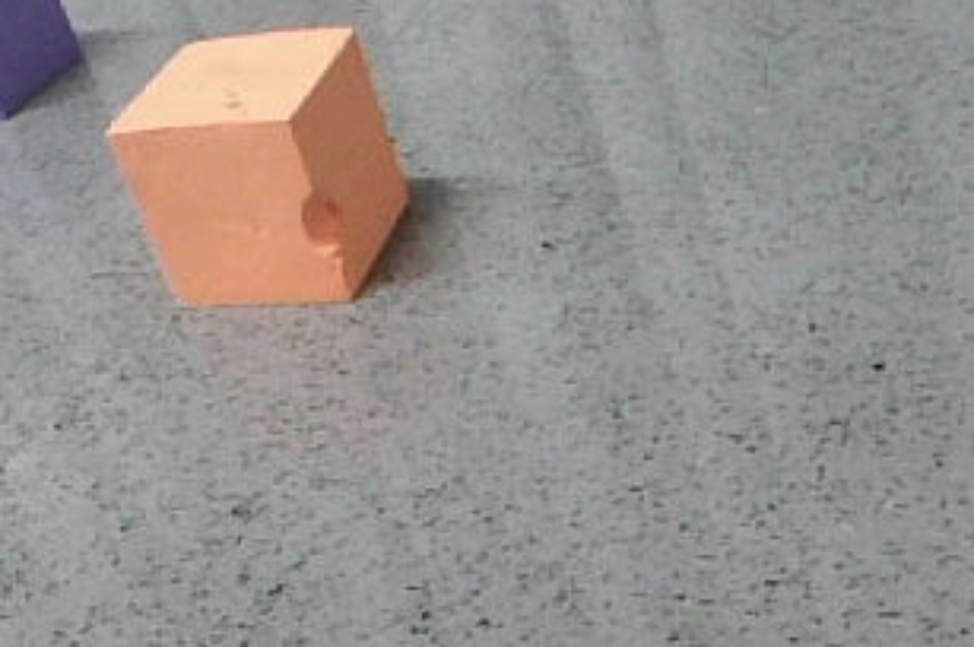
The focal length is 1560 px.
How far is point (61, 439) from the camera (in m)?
0.446
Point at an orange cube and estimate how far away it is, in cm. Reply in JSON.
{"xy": [258, 153], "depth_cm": 45.0}
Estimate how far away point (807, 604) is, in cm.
34.1
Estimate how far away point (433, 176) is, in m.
0.533
